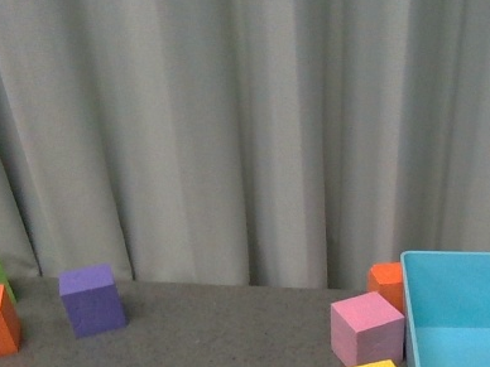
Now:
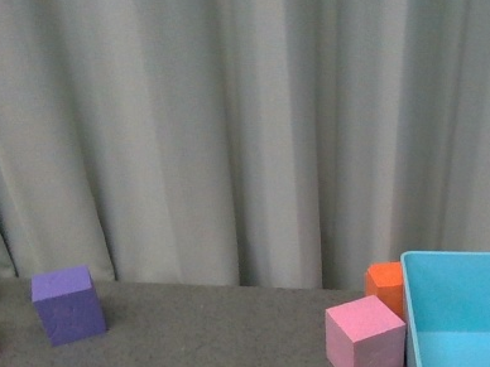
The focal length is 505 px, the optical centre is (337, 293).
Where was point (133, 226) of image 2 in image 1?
[151, 228]
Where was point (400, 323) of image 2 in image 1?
[400, 316]
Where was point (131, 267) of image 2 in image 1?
[148, 268]
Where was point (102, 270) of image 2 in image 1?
[121, 270]
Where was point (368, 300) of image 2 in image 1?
[370, 296]
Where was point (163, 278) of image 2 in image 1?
[178, 277]
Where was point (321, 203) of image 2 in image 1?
[327, 208]
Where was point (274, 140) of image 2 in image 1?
[284, 148]
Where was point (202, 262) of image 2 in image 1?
[215, 263]
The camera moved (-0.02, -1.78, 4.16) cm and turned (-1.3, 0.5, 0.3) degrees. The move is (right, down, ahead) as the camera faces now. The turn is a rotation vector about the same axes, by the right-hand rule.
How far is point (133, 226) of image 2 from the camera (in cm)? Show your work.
Same point in image 1: (151, 228)
Lens distortion: small
With the camera's turn undone = (151, 228) rotated by (1.3, -0.5, -0.3) degrees = (145, 217)
Shift in x = 145 − 133 = 12 px
Pixels from centre = 145 − 337 = -192 px
Depth = (focal length × move right − pixels from centre × move ahead) ÷ shift = (505 × (-0.02) − (-192) × 4.16) ÷ 12 = (-10.1 − (-798.72)) ÷ 12 = 788.62 ÷ 12 = 65.7 cm
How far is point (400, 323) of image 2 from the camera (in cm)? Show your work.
Same point in image 1: (400, 316)
Lens distortion: small
With the camera's turn undone = (400, 316) rotated by (1.3, -0.5, -0.3) degrees = (396, 304)
Shift in y = 304 − 323 = -19 px
Pixels from centre = 304 − 293 = 11 px
Depth = (focal length × move down − pixels from centre × move ahead) ÷ shift = (505 × (-1.78) − 11 × 4.16) ÷ (-19) = (-898.9 − 45.76) ÷ (-19) = -944.66 ÷ (-19) = 49.7 cm
